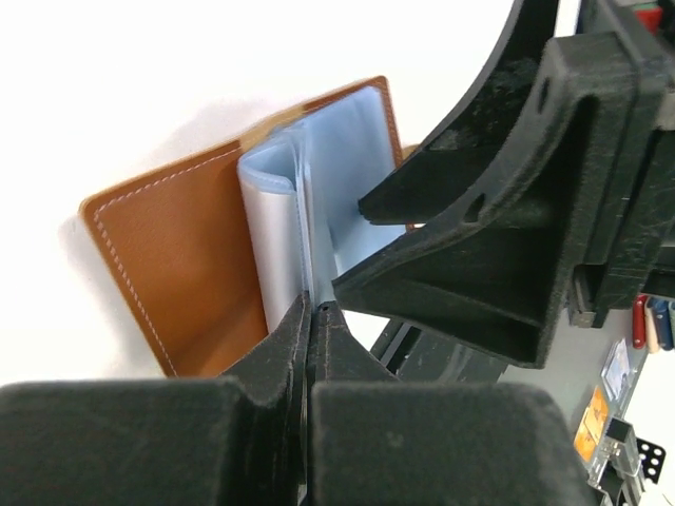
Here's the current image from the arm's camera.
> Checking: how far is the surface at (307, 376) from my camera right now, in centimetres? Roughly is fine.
Approximately 8 cm
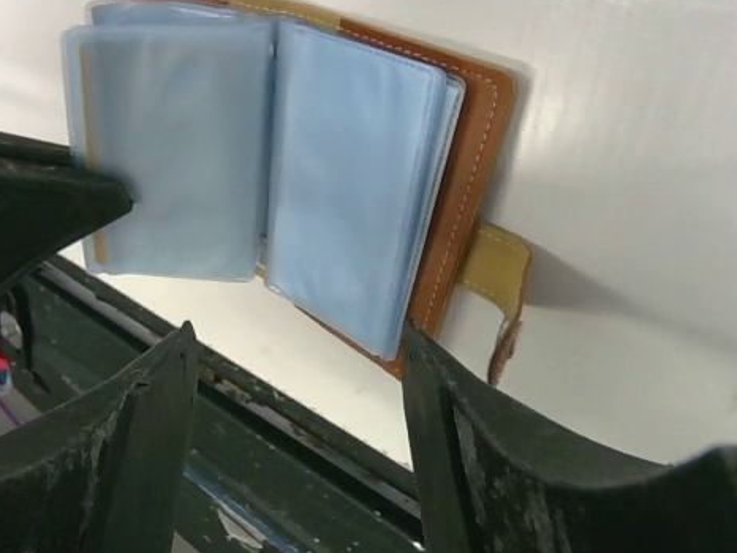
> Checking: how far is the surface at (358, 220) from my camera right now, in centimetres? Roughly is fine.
Approximately 19 cm
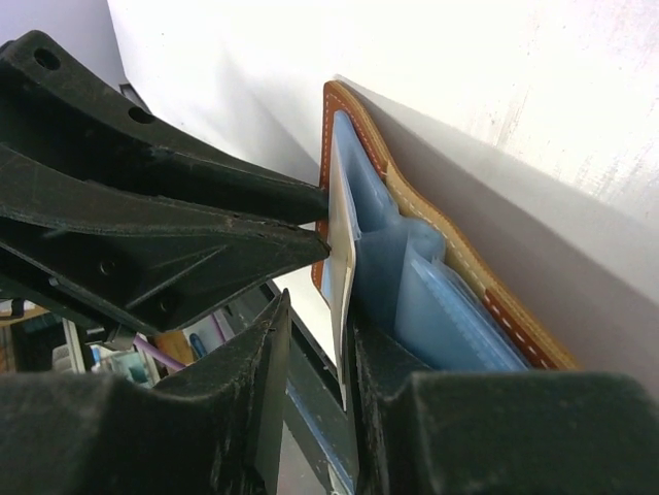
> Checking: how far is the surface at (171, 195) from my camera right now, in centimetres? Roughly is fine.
Approximately 17 cm
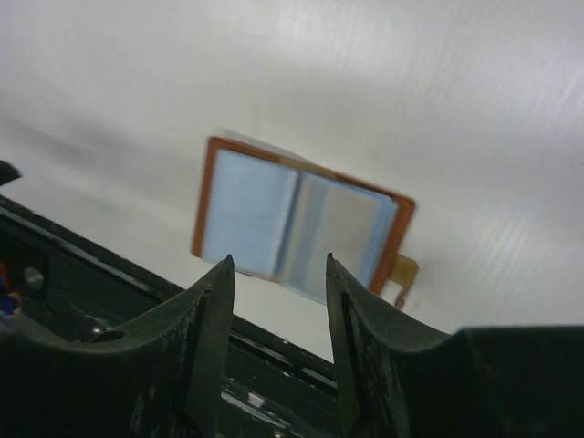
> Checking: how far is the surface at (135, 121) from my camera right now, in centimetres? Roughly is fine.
Approximately 31 cm
